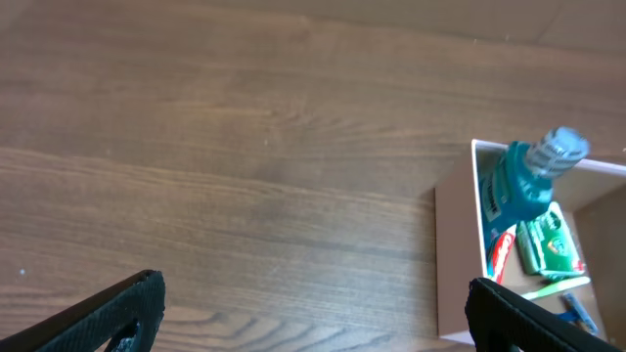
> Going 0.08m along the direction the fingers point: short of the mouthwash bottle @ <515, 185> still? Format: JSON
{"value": true}
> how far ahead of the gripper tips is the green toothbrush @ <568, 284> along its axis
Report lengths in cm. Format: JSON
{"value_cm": 20.2}
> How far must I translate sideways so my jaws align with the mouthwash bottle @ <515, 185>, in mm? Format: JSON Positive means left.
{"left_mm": -179}
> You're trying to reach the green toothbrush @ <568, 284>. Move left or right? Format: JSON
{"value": "right"}
